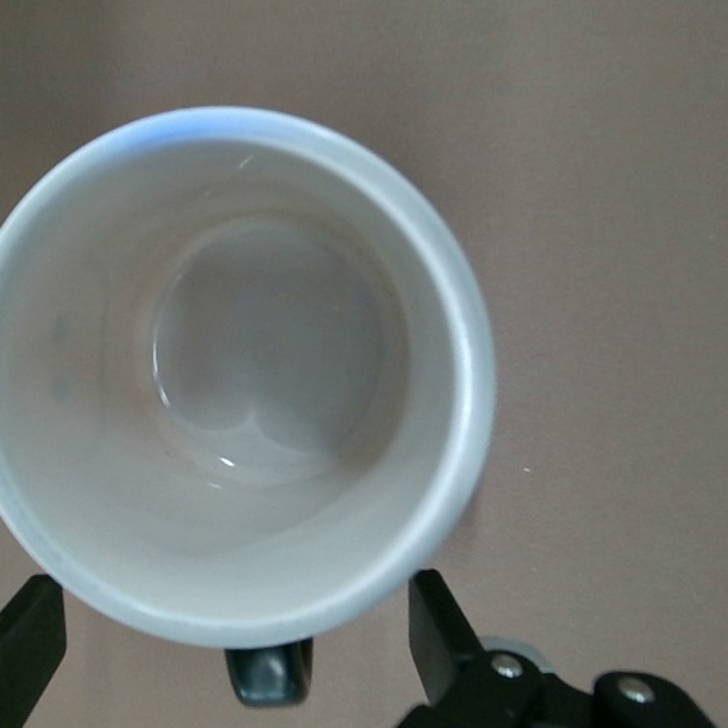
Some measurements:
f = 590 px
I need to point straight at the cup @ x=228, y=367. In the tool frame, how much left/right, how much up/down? Left by 5 millimetres / up by 56 millimetres.
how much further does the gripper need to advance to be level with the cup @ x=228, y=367 33 millimetres.
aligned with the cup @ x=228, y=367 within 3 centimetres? No.
